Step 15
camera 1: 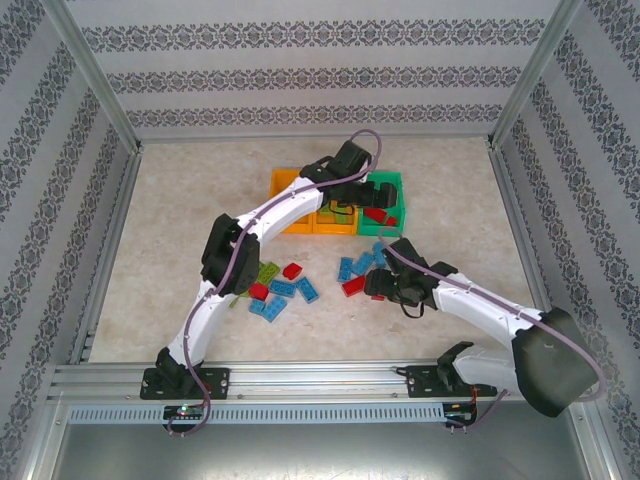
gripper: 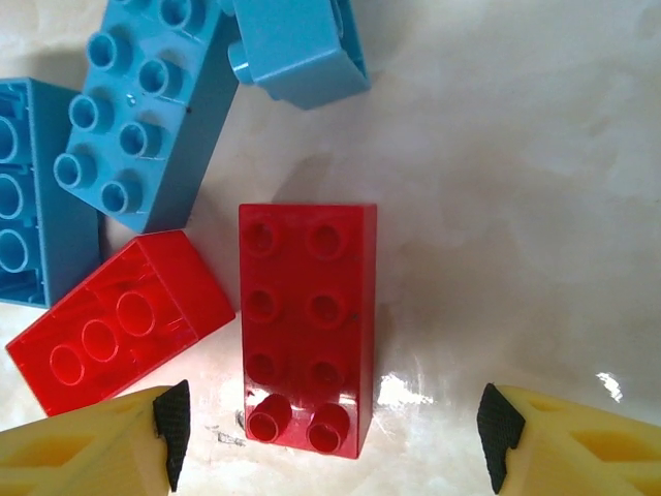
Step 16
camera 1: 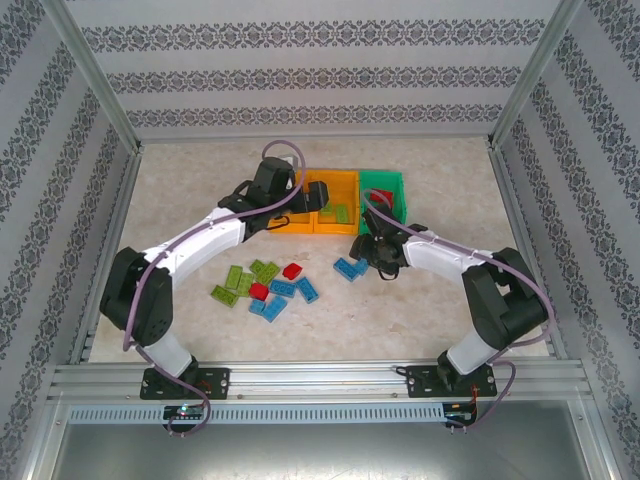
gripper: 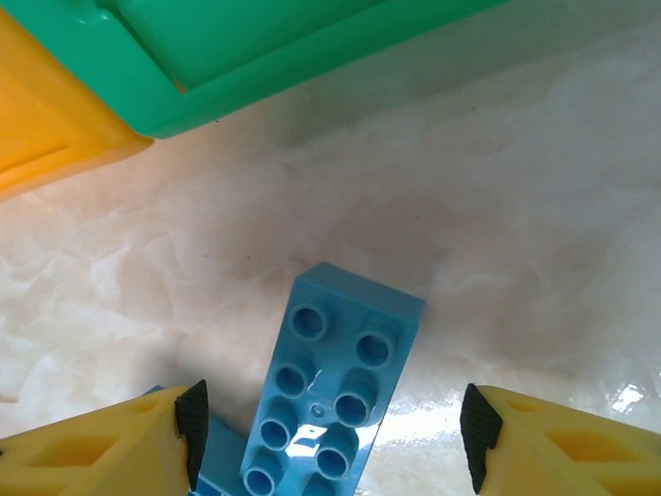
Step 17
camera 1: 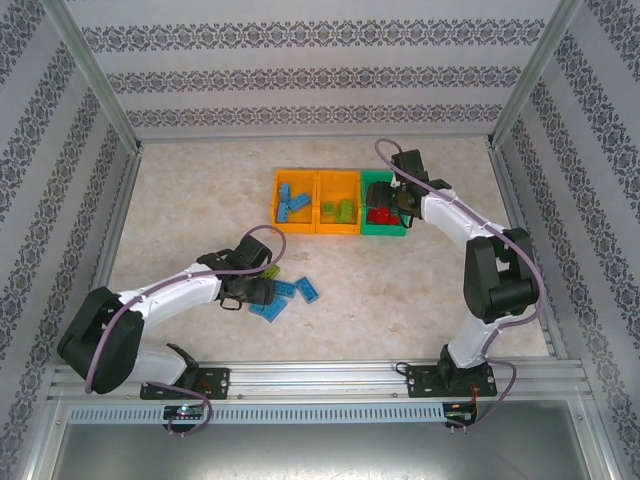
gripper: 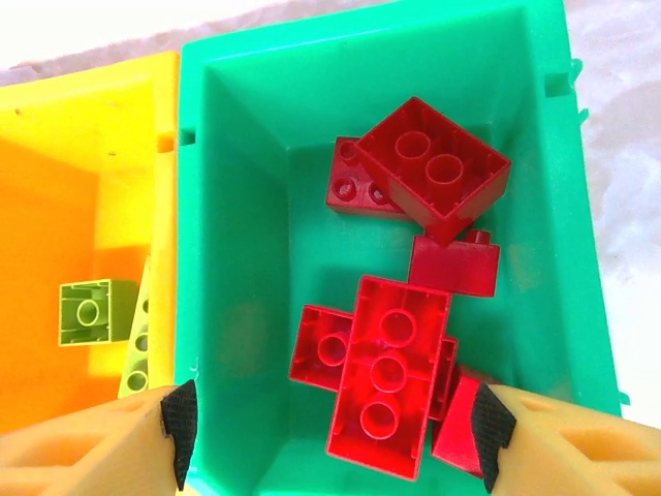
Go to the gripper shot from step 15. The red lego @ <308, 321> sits two centimetres from the gripper's fingertips.
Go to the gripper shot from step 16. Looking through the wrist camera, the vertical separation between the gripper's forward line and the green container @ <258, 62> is seven centimetres up.
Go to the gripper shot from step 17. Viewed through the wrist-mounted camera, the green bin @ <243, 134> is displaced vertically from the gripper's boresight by four centimetres up.
